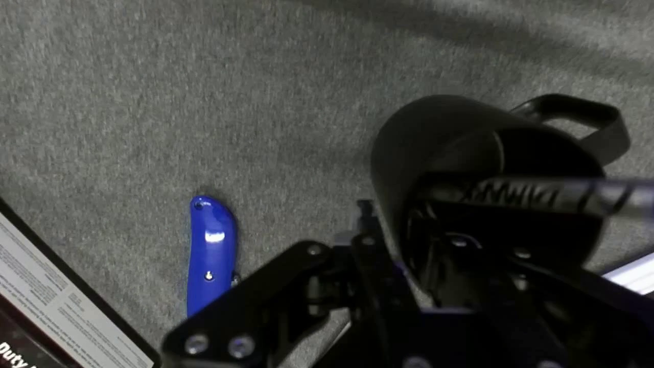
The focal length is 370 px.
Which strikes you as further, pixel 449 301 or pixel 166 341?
pixel 449 301

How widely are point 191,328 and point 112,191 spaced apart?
0.691 ft

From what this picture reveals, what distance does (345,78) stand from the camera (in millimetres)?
231

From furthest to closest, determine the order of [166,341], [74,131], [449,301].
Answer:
[74,131]
[449,301]
[166,341]

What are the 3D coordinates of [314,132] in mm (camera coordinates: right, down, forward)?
(-8, -35, 243)

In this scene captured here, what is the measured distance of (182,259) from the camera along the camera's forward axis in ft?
0.91

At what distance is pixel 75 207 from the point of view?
26.2 cm

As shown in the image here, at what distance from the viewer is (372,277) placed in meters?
0.10

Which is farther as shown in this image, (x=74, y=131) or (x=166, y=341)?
(x=74, y=131)

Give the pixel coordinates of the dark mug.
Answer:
[442,136]

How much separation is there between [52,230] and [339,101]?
0.733 ft

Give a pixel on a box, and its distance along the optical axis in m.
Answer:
[55,298], 0.257 m

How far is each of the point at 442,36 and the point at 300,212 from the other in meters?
0.14

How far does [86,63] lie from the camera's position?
0.23 metres

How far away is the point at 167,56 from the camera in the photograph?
22.8 cm

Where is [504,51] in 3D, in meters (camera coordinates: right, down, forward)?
(0.106, -0.081, 0.224)

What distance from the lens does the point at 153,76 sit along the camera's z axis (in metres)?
0.23

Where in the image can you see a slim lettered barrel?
[531, 193]

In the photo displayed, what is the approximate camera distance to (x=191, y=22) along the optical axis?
0.725 feet

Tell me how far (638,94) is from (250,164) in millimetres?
248
